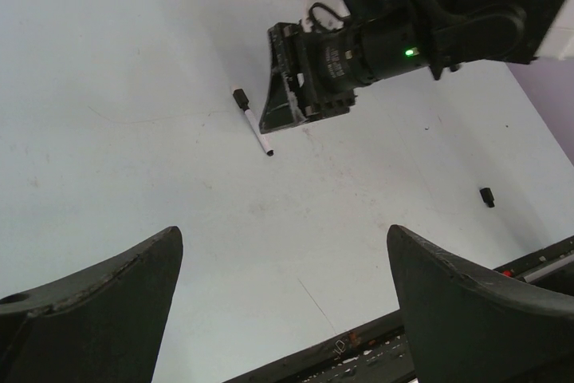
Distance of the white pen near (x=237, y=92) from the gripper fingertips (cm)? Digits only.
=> 36.0
